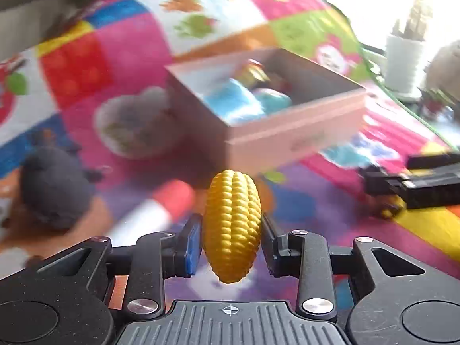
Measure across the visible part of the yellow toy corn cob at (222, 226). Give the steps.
Real size: about 2.5 cm
Endpoints: (202, 225), (259, 228)
Apparent size = sqrt((259 - 202)^2 + (228 - 225)^2) = 57 px
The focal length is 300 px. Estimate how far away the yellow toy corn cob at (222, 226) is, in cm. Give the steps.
Depth = focal length * real size / apparent size = 300 * 2.5 / 57 = 13.2 cm
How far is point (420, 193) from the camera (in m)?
0.167
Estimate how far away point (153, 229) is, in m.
0.225
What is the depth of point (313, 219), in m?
0.254
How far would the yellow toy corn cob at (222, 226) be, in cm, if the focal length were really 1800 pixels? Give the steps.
Depth = focal length * real size / apparent size = 1800 * 2.5 / 57 = 78.9 cm
